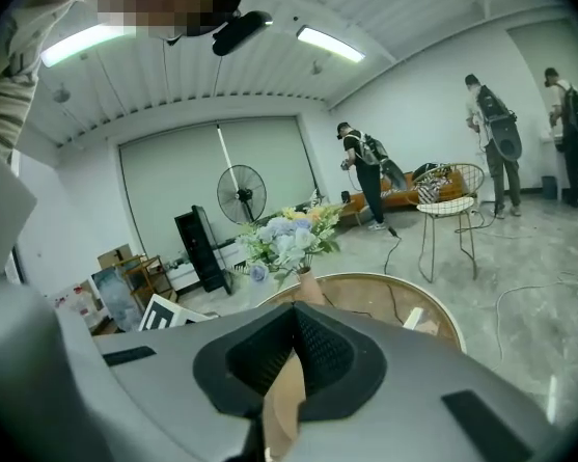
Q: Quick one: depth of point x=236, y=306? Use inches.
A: 54.5 inches
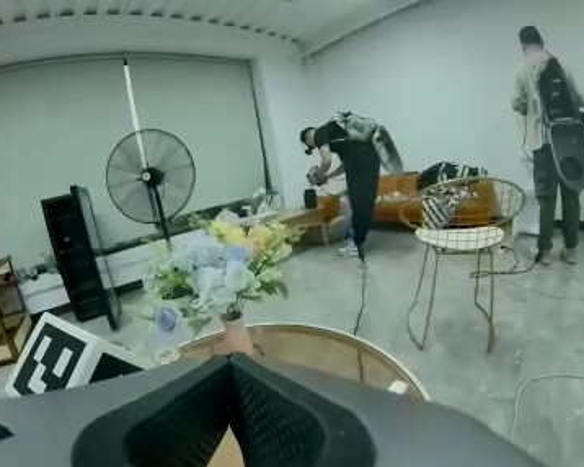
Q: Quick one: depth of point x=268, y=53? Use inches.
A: 119.5 inches
